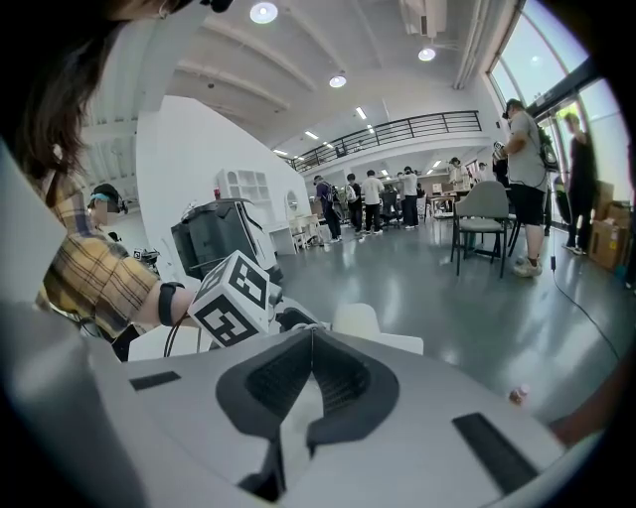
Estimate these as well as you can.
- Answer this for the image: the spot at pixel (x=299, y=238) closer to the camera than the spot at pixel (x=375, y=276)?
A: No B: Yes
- A
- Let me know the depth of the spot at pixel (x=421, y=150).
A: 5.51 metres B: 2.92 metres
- B
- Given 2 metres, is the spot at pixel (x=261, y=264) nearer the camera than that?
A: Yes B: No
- A
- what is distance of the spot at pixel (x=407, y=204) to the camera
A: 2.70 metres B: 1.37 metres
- A
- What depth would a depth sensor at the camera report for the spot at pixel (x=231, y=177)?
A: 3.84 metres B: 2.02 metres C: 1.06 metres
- B
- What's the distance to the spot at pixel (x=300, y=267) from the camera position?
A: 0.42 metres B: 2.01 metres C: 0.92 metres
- B
